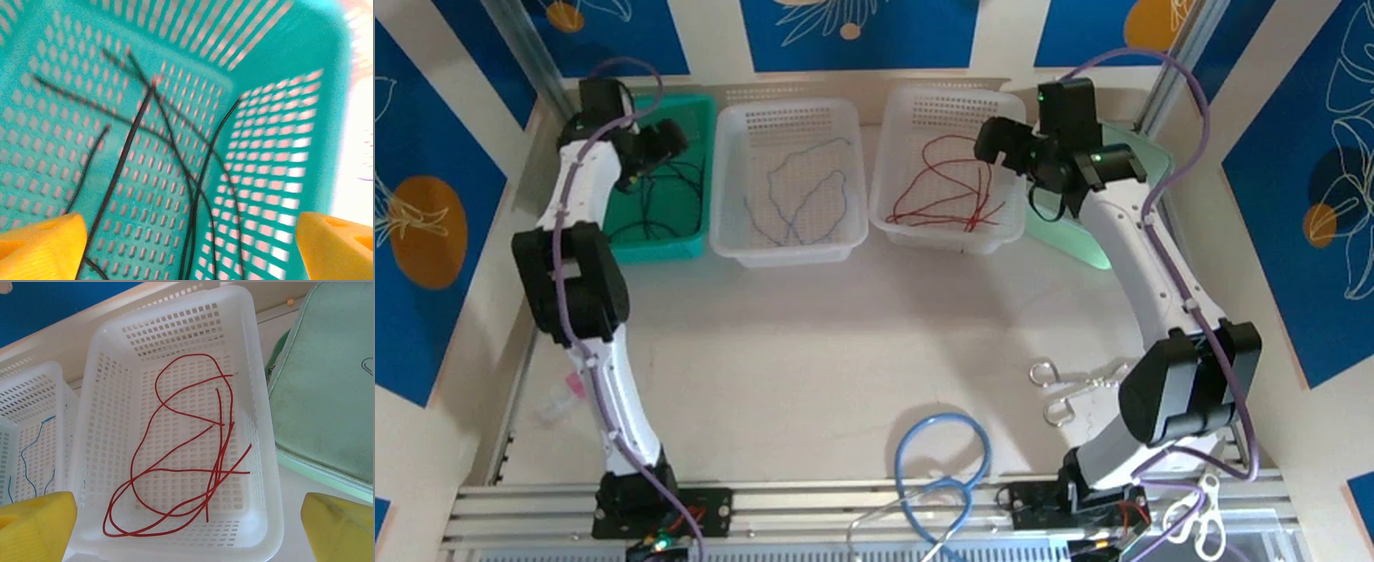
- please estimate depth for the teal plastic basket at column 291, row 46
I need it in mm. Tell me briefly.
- Somewhere near 180 millimeters.
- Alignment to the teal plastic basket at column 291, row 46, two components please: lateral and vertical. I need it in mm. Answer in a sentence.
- Shift 81 millimeters to the right and 60 millimeters up.
